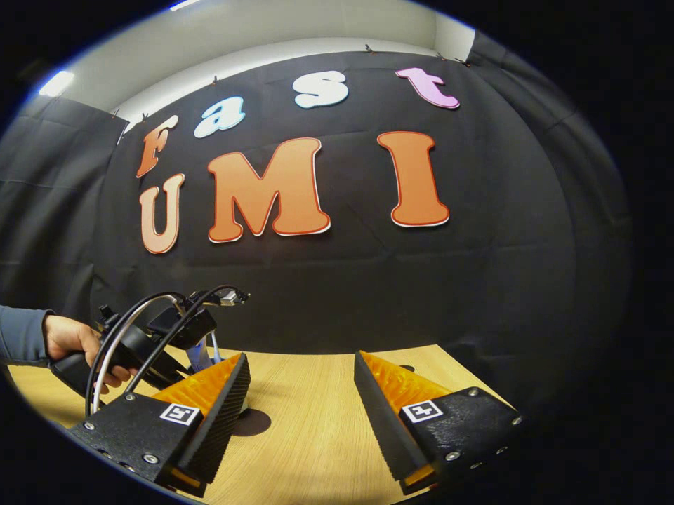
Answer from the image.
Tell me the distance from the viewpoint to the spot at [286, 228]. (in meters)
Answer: Approximately 0.570 meters
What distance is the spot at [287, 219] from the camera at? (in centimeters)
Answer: Approximately 56.9 centimeters
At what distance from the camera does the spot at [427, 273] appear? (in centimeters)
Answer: Approximately 53.3 centimeters
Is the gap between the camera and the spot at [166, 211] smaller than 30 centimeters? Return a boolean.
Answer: False
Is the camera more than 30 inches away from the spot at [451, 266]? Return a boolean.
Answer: False
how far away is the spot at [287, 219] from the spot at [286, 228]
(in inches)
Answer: Approximately 1.0 inches
